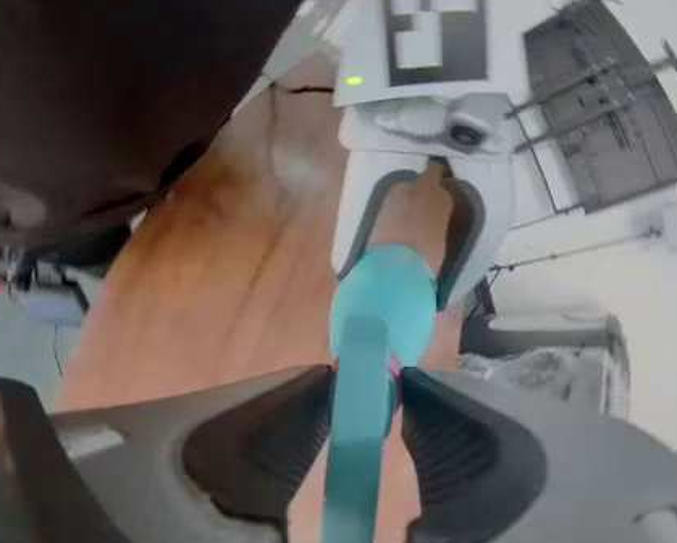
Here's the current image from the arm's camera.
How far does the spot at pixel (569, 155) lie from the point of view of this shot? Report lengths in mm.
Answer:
about 842 mm
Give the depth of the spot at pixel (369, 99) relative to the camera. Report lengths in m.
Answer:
about 0.10 m
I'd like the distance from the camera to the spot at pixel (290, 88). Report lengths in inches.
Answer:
about 15 in
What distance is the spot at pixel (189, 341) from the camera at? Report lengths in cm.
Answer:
about 26 cm
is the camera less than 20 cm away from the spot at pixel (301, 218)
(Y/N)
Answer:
N
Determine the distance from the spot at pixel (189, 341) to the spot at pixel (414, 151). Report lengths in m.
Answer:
about 0.29 m
